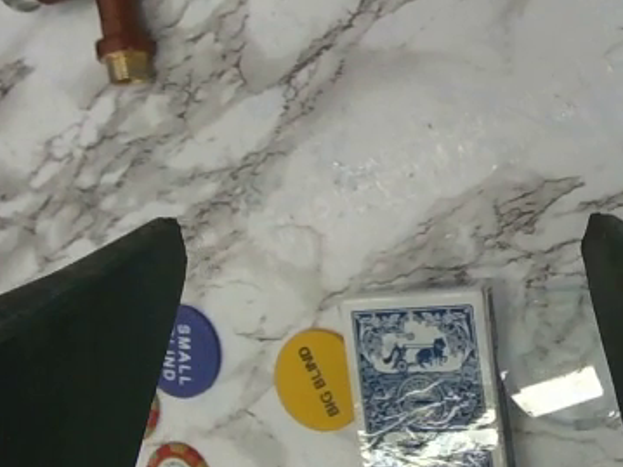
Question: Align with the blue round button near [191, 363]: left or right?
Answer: The answer is left.

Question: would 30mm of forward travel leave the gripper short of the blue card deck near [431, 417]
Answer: No.

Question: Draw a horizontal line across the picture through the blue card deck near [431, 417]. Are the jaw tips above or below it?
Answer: The jaw tips appear above the blue card deck near [431, 417] in the picture.

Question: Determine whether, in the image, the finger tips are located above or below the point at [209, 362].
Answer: In the image, the finger tips are above the point at [209, 362].

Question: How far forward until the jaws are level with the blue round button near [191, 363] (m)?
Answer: 0.056m.

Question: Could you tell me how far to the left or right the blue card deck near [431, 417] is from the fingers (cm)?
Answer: For the blue card deck near [431, 417]: 1.5cm to the right.

